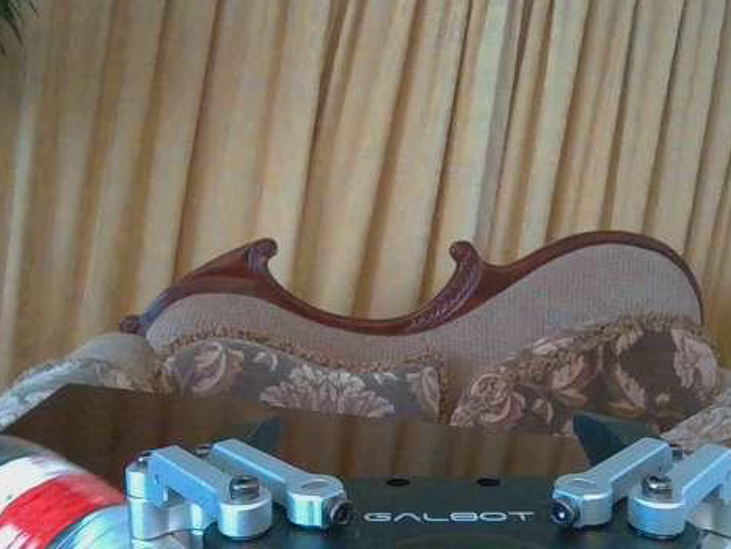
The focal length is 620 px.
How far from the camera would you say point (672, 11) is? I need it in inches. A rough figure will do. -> About 93 inches
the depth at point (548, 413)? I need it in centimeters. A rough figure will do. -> About 151 centimeters
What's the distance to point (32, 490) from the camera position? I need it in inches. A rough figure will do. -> About 9 inches
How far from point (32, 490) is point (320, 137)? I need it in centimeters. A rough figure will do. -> About 207 centimeters
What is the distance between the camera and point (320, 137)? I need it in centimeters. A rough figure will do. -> About 222 centimeters
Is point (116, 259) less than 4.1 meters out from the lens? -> Yes
